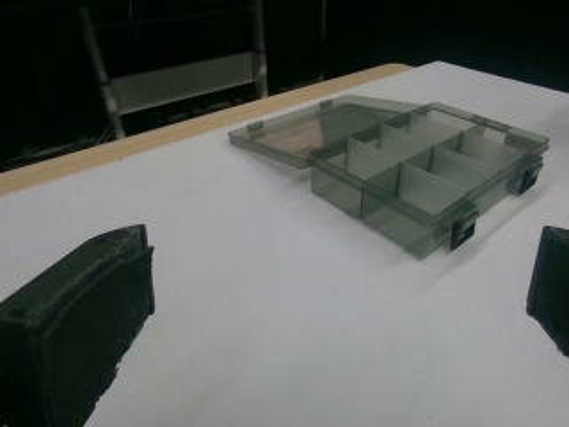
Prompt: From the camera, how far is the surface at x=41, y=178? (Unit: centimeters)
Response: 40.8 cm

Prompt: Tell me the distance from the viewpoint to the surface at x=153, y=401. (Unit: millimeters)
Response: 210 mm

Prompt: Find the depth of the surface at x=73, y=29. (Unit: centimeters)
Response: 151.1 cm

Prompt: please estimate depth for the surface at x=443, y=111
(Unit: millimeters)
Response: 426 mm

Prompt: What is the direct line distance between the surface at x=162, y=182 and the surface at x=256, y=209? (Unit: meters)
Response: 0.106 m

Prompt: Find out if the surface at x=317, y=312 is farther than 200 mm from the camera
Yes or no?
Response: yes

